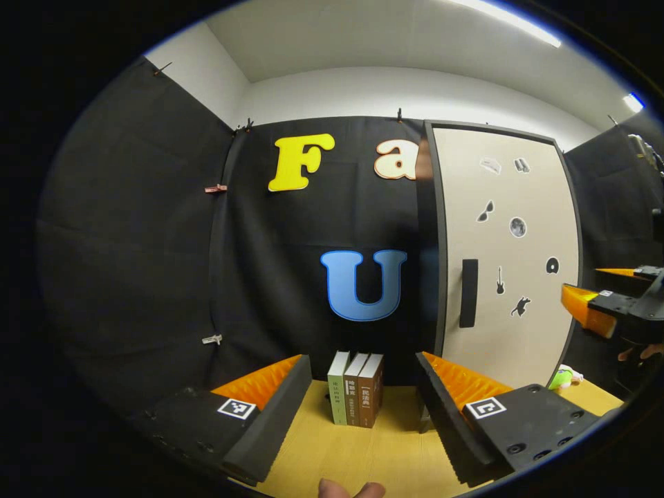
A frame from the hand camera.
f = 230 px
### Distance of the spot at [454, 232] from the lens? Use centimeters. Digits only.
37.7

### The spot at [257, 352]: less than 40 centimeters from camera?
no

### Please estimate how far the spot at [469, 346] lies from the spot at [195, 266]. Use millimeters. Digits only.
906

